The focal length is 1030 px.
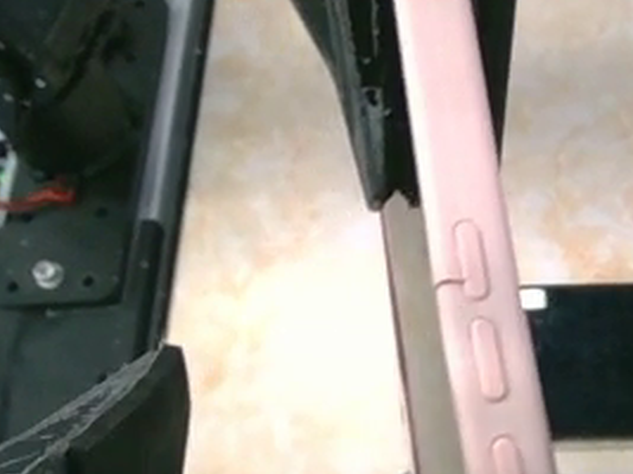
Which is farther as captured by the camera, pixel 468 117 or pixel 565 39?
pixel 565 39

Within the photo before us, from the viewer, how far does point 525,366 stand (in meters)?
0.134

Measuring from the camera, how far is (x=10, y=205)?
55.7 centimetres

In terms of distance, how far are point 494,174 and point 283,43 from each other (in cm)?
45.1

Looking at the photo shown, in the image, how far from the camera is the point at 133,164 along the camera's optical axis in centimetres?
55.2

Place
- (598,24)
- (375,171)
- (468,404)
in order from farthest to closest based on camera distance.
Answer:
(598,24), (375,171), (468,404)

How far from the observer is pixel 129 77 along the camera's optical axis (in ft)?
1.915

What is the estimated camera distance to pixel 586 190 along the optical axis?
19.20 inches

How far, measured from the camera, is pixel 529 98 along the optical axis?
1.718ft

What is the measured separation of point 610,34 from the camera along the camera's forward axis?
20.85 inches

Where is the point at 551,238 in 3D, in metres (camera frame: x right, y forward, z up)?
(0.113, 0.480, -0.001)

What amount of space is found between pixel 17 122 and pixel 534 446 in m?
0.418

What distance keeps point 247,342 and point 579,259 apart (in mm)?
162

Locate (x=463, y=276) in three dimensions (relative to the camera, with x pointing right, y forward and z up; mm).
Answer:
(20, 139, -5)

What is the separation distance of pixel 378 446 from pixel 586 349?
10.2cm

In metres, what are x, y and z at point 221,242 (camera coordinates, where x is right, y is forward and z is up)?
(-0.046, 0.528, -0.003)

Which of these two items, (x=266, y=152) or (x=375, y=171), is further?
(x=266, y=152)

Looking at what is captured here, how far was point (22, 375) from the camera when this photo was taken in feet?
1.678

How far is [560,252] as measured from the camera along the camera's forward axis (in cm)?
47.5

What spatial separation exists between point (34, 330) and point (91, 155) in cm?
9.4

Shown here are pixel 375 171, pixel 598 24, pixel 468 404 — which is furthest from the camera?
pixel 598 24

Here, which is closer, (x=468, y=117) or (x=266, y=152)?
(x=468, y=117)
